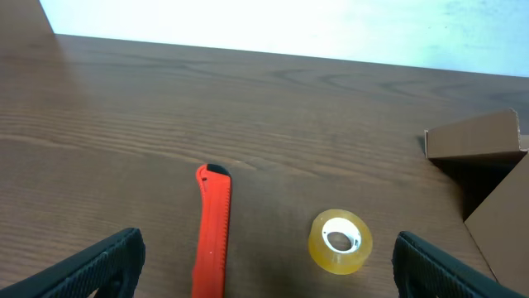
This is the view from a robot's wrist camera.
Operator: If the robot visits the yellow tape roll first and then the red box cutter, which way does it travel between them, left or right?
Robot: left
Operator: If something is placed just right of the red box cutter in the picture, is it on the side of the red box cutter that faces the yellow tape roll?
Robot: yes
